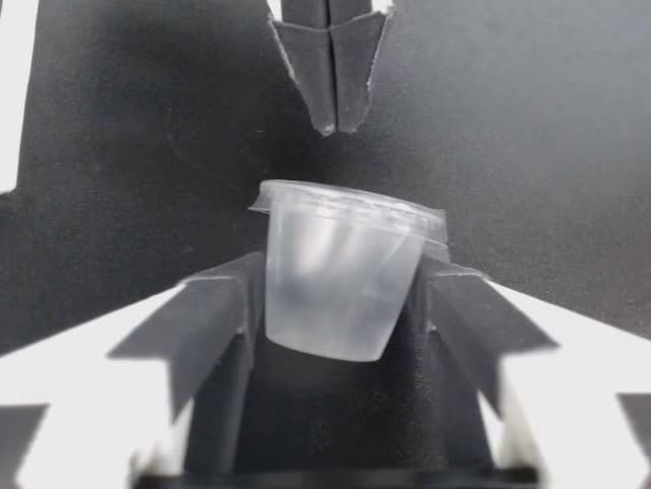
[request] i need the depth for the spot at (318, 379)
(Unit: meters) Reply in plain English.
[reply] The distance from the camera to the spot at (318, 379) is 0.146m.
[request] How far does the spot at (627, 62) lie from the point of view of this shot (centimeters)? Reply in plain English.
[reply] Along the camera's viewing axis, the spot at (627, 62) is 18.1cm out.
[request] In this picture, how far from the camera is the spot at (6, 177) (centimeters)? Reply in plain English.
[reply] The z-distance from the camera to the spot at (6, 177) is 14.9cm.
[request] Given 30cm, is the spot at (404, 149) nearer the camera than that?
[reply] yes
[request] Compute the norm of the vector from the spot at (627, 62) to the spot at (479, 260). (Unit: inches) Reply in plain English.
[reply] Between the spot at (627, 62) and the spot at (479, 260), the distance is 3.0in.
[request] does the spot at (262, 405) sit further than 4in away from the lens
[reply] yes
